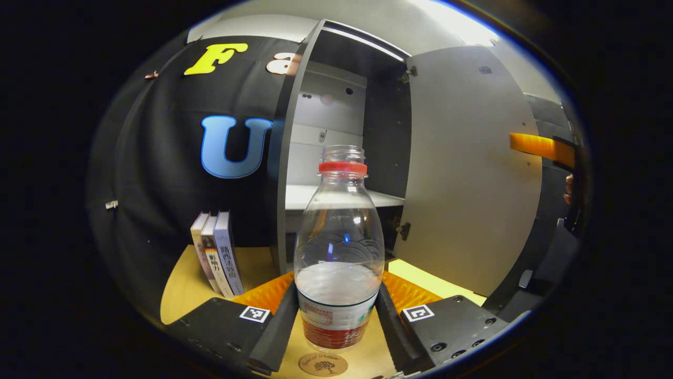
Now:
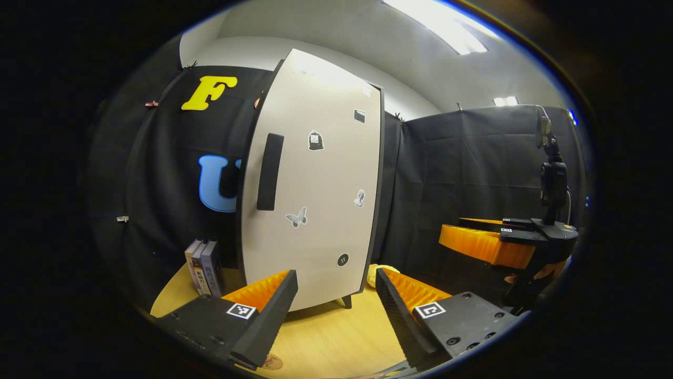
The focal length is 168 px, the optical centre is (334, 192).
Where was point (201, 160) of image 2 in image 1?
[204, 121]
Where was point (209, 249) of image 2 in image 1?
[223, 222]
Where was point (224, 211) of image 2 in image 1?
[232, 177]
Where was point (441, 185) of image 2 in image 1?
hidden
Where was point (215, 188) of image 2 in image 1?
[221, 151]
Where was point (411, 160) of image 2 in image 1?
hidden
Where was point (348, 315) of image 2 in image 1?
hidden
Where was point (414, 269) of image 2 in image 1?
hidden
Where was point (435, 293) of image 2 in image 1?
on the gripper
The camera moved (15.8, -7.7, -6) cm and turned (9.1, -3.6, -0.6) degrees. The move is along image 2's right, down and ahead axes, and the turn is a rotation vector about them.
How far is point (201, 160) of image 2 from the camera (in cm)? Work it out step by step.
Match in image 1: (204, 121)
Lens distortion: too large to triangulate
Depth by eye ~ 63.8 cm
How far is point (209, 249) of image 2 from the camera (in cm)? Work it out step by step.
Match in image 1: (223, 222)
Lens distortion: too large to triangulate
Depth by eye ~ 42.2 cm
